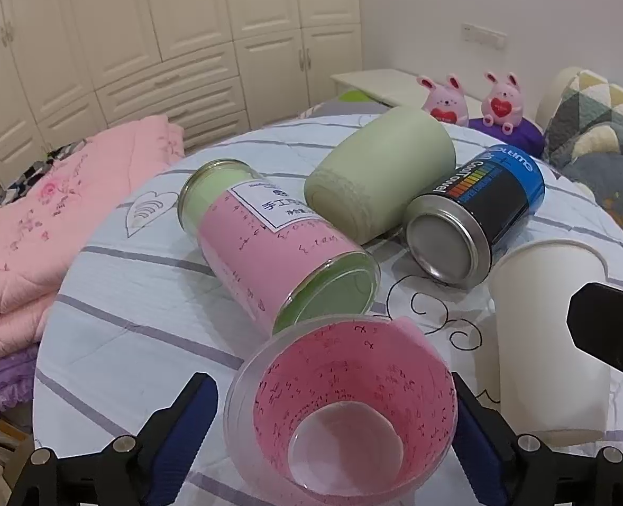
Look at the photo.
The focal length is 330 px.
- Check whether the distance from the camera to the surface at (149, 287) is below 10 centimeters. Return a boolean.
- false
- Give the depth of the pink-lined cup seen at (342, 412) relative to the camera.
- 14.4 centimeters
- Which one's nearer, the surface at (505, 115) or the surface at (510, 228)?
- the surface at (510, 228)
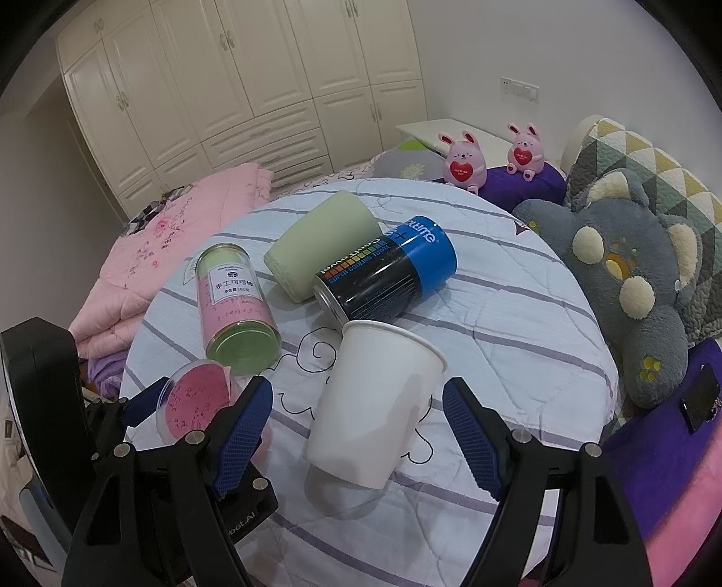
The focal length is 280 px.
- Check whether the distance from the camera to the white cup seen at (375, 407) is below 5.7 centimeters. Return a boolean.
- false
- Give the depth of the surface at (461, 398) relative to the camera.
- 9.6 centimeters
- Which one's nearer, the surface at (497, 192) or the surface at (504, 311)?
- the surface at (504, 311)
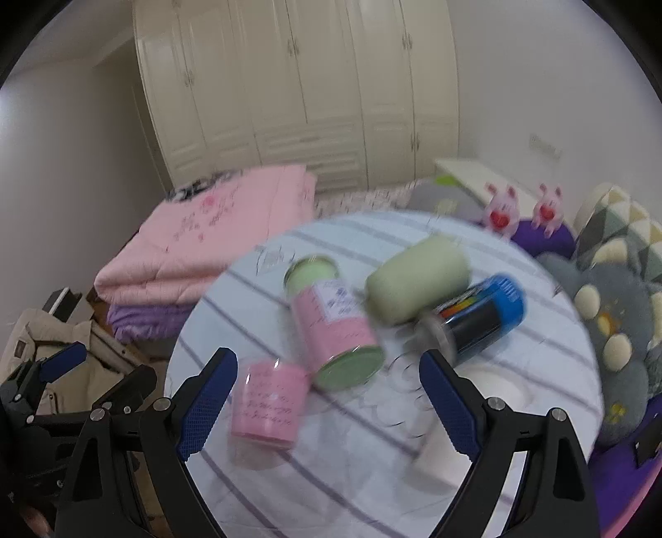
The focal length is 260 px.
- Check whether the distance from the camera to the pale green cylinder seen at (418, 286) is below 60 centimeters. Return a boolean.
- true
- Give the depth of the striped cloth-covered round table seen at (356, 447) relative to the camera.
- 18.5 centimeters
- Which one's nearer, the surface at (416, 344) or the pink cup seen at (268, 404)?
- the pink cup seen at (268, 404)
